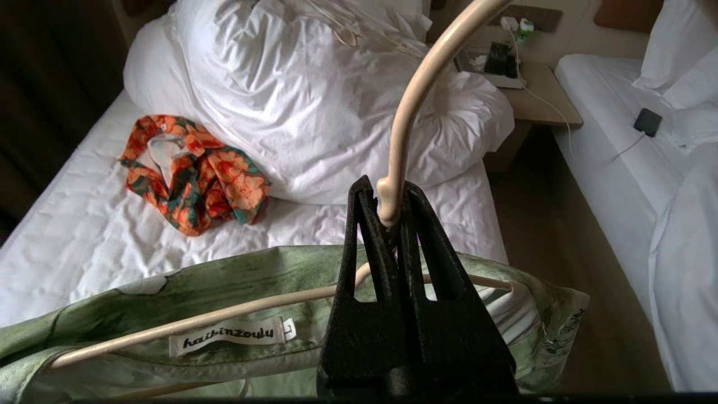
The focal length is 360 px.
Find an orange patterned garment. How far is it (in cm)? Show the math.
Location: (215, 192)
Edges: (166, 218), (216, 140)
Span in pixels = sqrt((216 - 166)^2 + (218 - 140)^2) = 93 px
True span ≈ 22.7 cm
Distance from the camera = focal length * true span / span in pixels = 360 * 22.7 / 93 = 87.9 cm
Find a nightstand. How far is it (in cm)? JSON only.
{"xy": [534, 113], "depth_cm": 143.3}
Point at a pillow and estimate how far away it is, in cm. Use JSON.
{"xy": [684, 32], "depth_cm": 132.4}
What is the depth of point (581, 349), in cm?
138.2
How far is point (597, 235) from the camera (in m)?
1.438
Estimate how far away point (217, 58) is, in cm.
82.7
